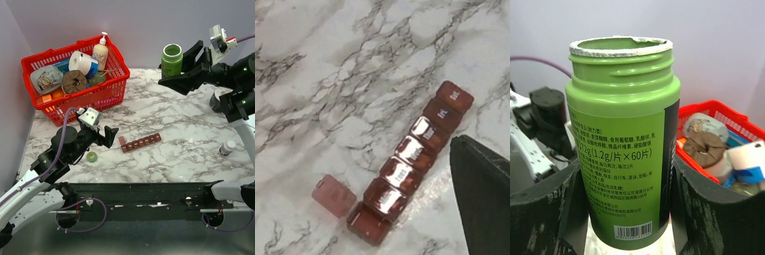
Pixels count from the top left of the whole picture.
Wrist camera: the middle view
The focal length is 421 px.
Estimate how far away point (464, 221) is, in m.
0.134
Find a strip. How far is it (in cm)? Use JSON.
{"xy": [416, 149], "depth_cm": 43.2}
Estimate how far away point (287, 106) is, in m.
0.482
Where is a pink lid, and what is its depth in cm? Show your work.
Position in the image: (334, 195)
Edges: (318, 183), (351, 210)
Span in the image = √((351 - 318)² + (210 - 183)²) = 43 px
True span ≈ 4.0 cm
Depth = focal length × true span / span in the image = 421 × 4.0 / 43 = 39.2 cm
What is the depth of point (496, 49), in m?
0.538
